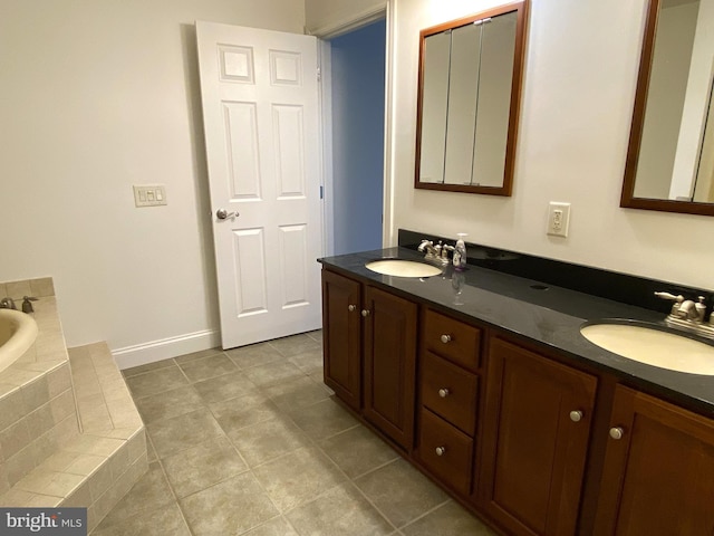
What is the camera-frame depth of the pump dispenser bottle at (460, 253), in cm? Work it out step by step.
Opposite edges: (461, 232), (458, 268)
Real span across the line of sight ≈ 15.3 cm
Span in the image = √((461 - 458)² + (268 - 232)²) = 36 px
Focal length ≈ 440 px
Depth = focal length × real span / span in the image = 440 × 15.3 / 36 = 187.0 cm
